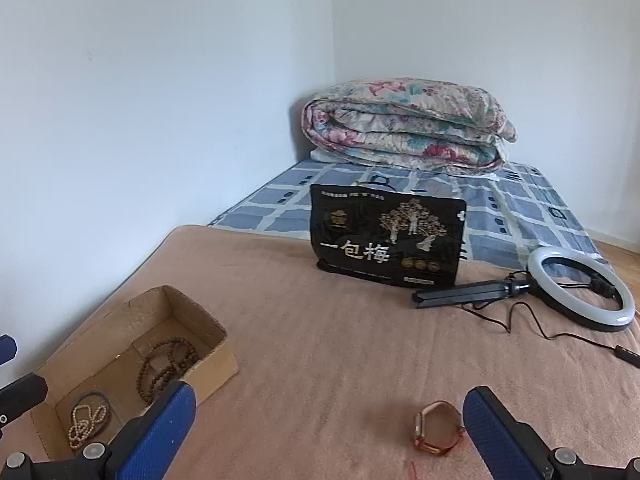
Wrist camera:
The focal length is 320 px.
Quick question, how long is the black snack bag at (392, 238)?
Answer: Around 234 millimetres, longest side.
